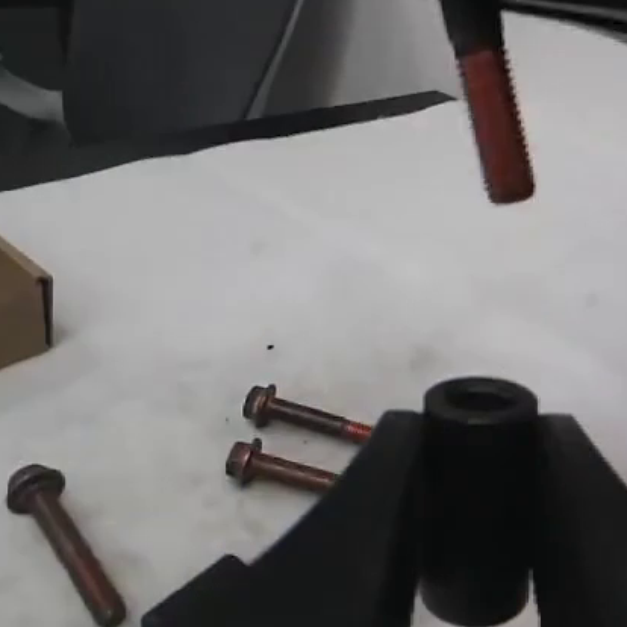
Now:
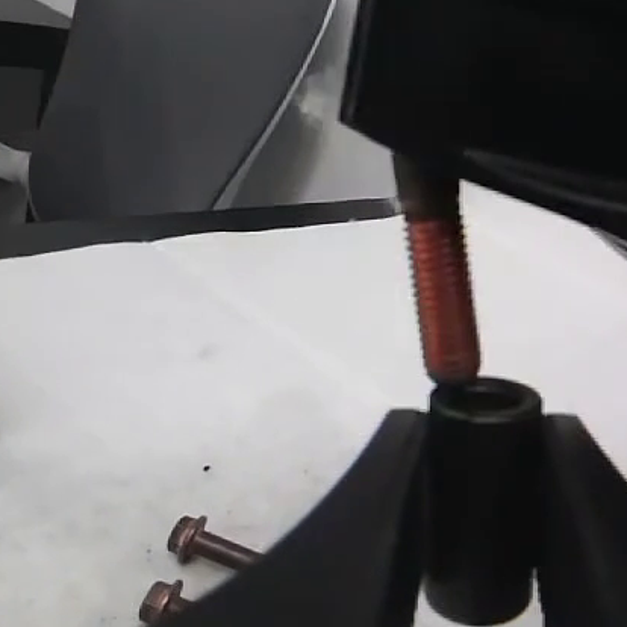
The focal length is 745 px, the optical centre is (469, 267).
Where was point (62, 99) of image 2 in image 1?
[82, 31]
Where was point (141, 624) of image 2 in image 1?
[228, 481]
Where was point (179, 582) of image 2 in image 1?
[258, 440]
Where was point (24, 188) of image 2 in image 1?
[62, 125]
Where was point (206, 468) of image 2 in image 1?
[270, 347]
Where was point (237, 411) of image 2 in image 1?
[291, 296]
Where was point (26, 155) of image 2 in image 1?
[58, 93]
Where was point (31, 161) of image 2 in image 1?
[63, 98]
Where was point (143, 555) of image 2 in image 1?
[221, 423]
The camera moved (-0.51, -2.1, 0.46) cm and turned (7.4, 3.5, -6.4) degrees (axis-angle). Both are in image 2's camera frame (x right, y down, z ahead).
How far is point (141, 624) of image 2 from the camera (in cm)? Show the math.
Match in image 1: (228, 481)
Lens distortion: small
With the camera's turn undone = (228, 481) rotated by (-7.4, -3.5, 6.4) degrees = (135, 563)
Shift in y = 563 − 624 = -61 px
Pixels from centre = 563 − 267 = 296 px
Depth = (focal length × move down − pixels from centre × move ahead) / shift = (745 × (-2.1) − 296 × 0.46) / (-61) = (-1564.5 − 136.16) / (-61) = -1700.66 / (-61) = 27.9 cm
